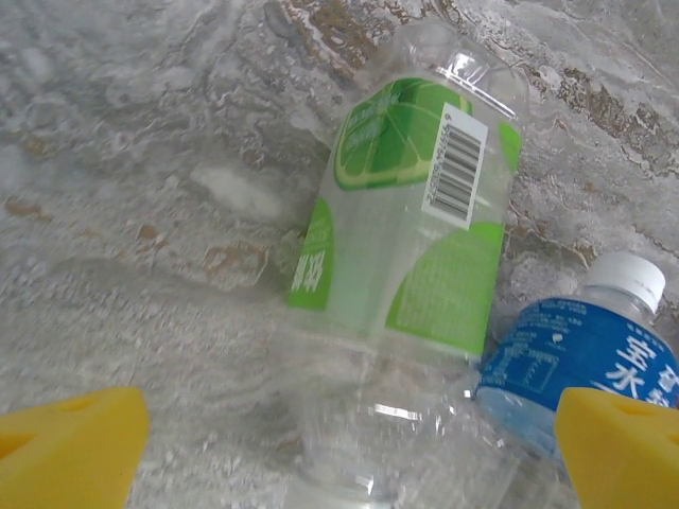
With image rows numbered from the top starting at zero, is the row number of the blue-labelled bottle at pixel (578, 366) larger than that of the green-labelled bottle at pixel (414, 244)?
yes
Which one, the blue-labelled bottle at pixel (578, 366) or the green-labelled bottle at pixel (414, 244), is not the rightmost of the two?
the green-labelled bottle
